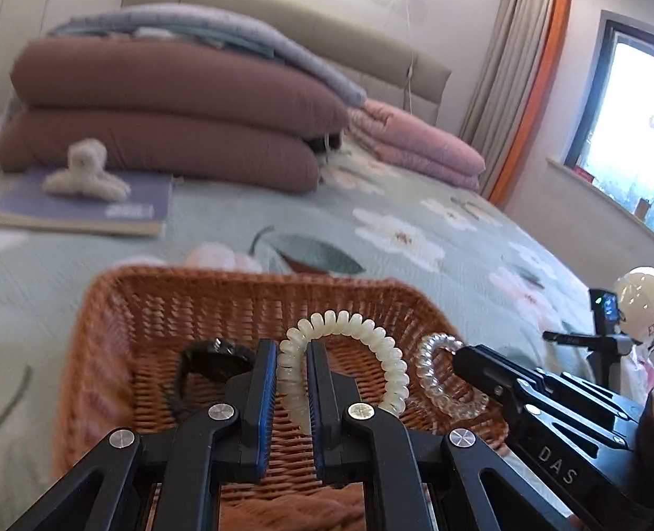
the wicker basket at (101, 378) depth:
5.6 inches
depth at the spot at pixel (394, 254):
20.7 inches
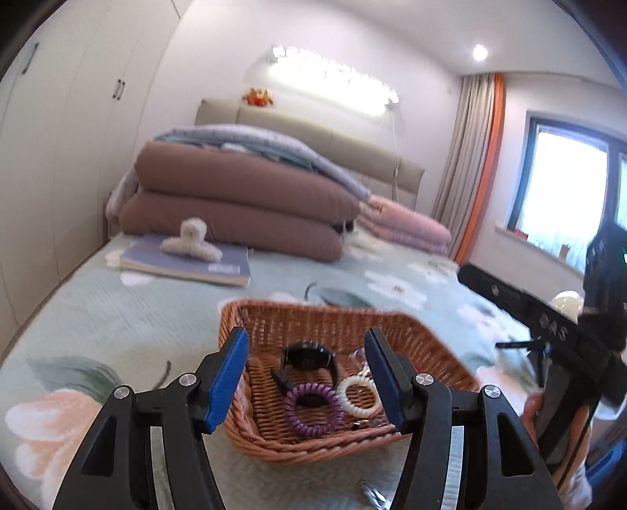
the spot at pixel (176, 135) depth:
21.3 inches
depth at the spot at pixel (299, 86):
58.9 inches
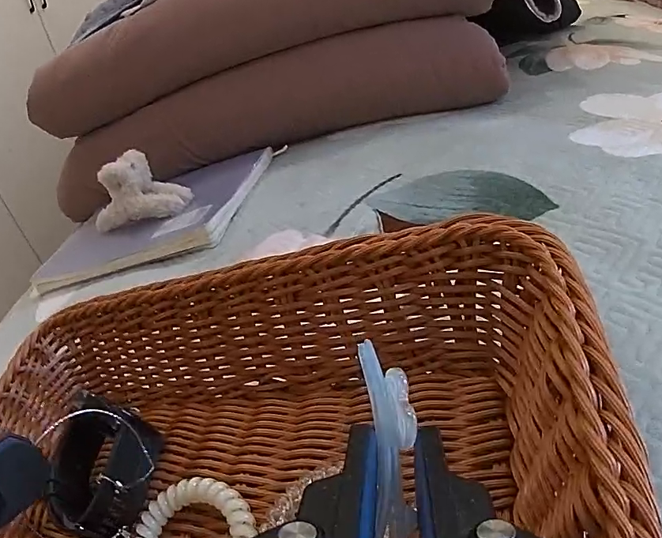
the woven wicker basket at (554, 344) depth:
5.2 inches
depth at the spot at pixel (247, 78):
20.3 inches
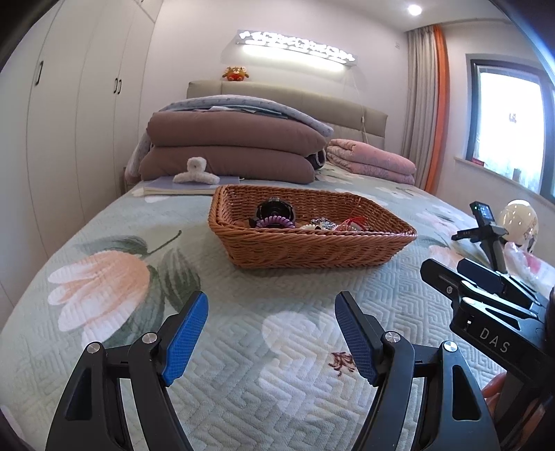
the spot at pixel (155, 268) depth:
9.2 inches
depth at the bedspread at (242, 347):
6.3 inches
